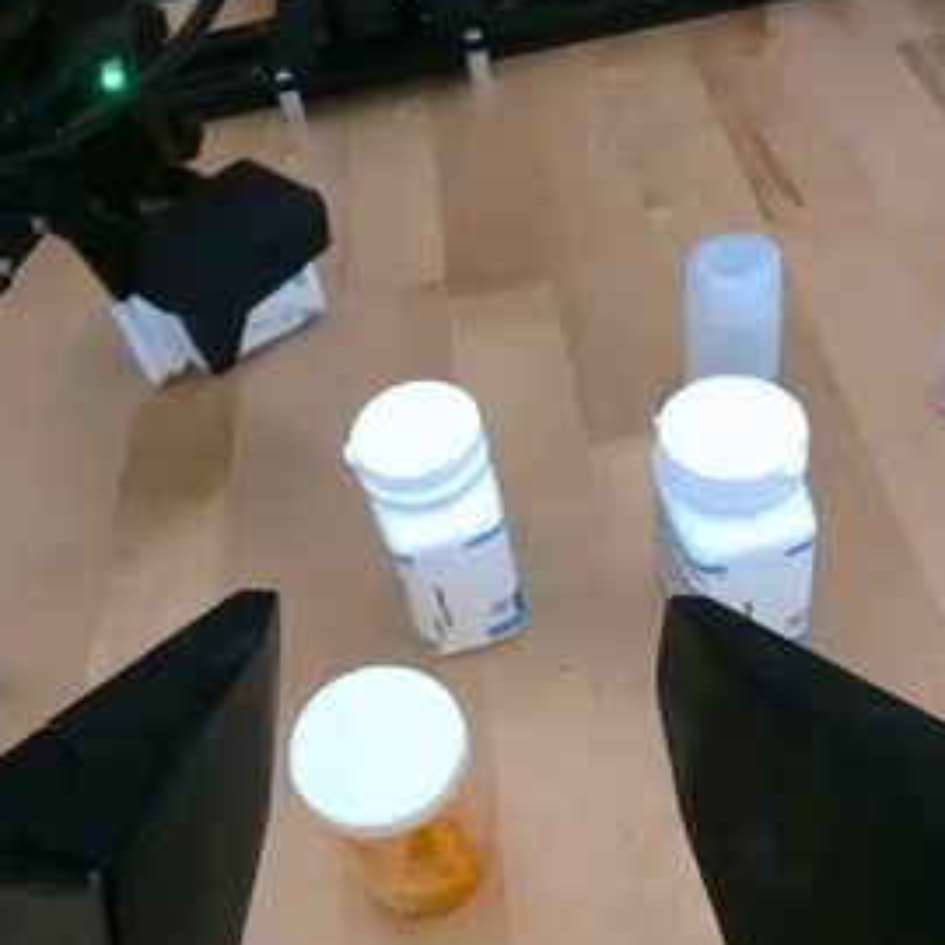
1. Find the true width of the white cap at pixel (376, 747). In cm, please.
approximately 4.5 cm
2. need width of the white bottle at pixel (414, 449)
In cm, please.
approximately 3.6 cm
